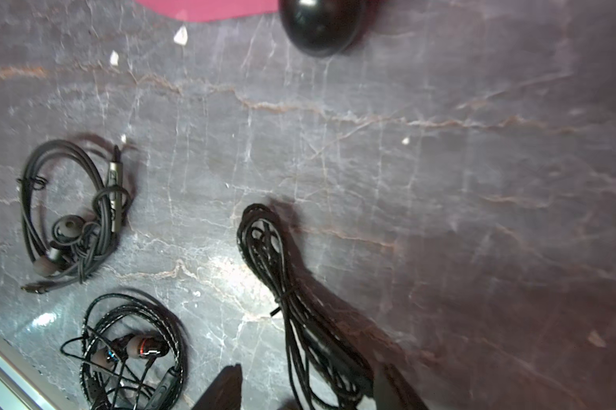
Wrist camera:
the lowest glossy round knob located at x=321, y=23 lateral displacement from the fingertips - right by 0.5 centimeters
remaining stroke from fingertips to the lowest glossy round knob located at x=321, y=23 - 4.4 centimeters
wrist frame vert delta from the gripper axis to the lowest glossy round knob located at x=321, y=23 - up by 10.6 centimeters
